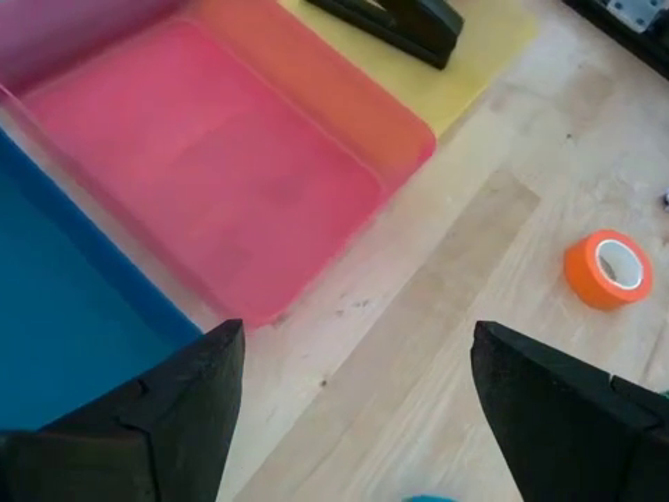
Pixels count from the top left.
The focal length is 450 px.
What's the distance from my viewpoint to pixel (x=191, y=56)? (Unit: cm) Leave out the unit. 37.2
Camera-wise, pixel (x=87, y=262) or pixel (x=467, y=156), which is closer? pixel (x=87, y=262)
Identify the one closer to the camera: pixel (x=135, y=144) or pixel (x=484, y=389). pixel (x=484, y=389)
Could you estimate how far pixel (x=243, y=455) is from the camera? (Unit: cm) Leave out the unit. 26.1
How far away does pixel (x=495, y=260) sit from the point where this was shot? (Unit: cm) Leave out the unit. 36.9
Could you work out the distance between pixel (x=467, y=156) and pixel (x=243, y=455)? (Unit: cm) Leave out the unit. 30.5
